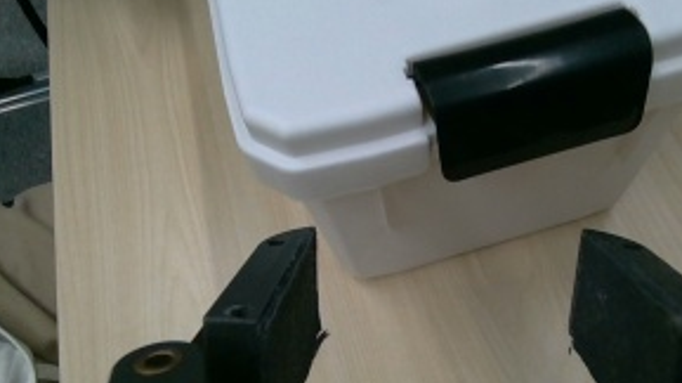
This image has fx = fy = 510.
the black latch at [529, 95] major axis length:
0.065 m
